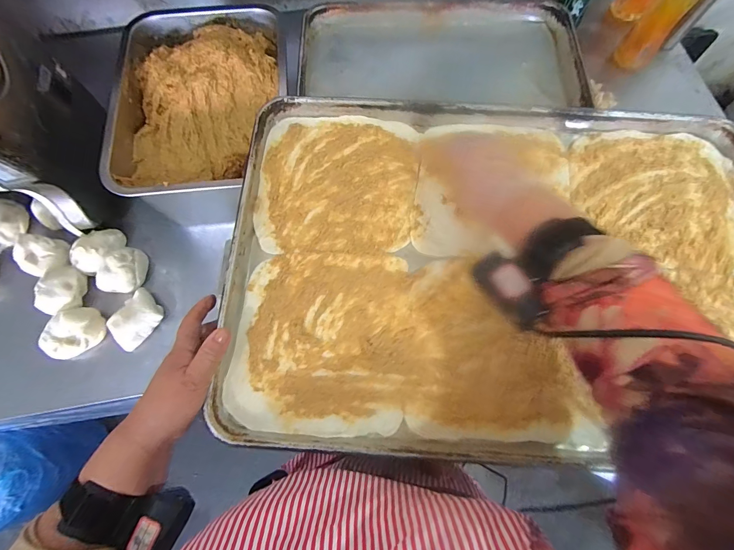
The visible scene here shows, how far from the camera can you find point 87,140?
1.877 ft

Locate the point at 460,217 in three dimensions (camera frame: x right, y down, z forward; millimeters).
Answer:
(109, -68, 406)

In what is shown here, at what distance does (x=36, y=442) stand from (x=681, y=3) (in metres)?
1.698

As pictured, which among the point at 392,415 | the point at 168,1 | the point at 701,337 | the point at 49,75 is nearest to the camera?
the point at 701,337

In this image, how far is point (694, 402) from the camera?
7.71 inches

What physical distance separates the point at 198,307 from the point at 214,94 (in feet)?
1.252

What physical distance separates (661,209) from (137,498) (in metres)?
0.618

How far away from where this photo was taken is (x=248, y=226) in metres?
0.400

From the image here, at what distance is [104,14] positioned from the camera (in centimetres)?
78.1

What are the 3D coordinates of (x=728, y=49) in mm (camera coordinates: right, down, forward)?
(1202, -751, 1156)

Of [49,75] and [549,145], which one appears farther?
[49,75]

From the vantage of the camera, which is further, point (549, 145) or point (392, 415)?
point (549, 145)

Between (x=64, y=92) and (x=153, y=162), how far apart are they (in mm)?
176

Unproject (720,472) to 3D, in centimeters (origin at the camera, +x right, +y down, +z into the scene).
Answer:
(17.8, 9.9, 17.5)

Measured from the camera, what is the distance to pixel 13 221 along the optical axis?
1.936 ft

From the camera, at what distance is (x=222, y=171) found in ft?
1.812

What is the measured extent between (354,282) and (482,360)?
0.159m

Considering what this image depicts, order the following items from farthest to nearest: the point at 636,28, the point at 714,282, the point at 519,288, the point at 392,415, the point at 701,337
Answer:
1. the point at 636,28
2. the point at 714,282
3. the point at 392,415
4. the point at 519,288
5. the point at 701,337

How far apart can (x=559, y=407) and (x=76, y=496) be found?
17.13 inches

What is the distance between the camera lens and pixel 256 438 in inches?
12.70

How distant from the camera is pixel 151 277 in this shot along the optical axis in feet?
1.935

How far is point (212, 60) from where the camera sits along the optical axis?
21.88 inches

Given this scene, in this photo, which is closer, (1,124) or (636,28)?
(1,124)
